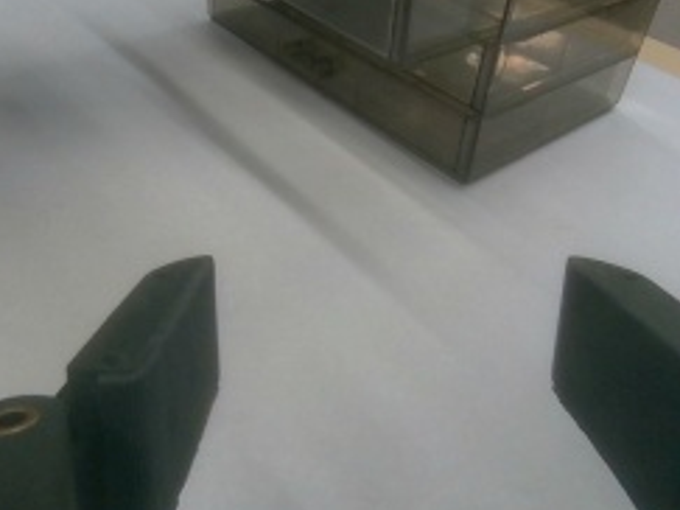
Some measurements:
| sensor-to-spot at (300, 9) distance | 13.0 inches. |
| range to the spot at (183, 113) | 12.7 inches. |
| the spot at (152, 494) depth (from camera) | 2.8 inches. |
